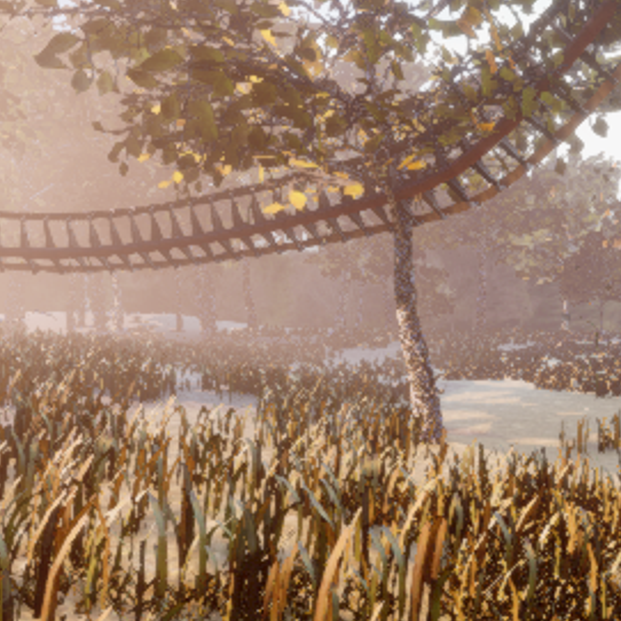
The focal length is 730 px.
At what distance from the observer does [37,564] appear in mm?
6868

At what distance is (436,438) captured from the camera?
20.2 meters

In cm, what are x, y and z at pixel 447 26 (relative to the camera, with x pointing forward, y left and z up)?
(1409, -273, 536)

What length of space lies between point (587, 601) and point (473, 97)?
1141 cm

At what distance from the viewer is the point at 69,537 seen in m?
5.52

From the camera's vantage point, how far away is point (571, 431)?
23.0m

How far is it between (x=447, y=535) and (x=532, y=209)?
66.1 metres

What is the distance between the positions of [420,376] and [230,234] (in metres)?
8.05

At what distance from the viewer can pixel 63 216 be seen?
93.3 ft

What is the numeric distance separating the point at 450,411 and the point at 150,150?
1470cm

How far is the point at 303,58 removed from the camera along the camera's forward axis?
18674 millimetres

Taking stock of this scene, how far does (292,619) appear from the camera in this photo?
6712 mm

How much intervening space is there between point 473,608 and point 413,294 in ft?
45.6

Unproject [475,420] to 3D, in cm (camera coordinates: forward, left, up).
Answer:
(2607, -620, -410)

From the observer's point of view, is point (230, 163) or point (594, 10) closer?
point (594, 10)

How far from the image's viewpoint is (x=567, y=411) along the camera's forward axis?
26.5 m

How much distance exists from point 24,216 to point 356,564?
2343 centimetres

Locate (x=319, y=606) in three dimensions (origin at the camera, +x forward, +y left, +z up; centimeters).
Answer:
(540, -10, -223)

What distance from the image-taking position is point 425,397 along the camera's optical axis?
2037 centimetres
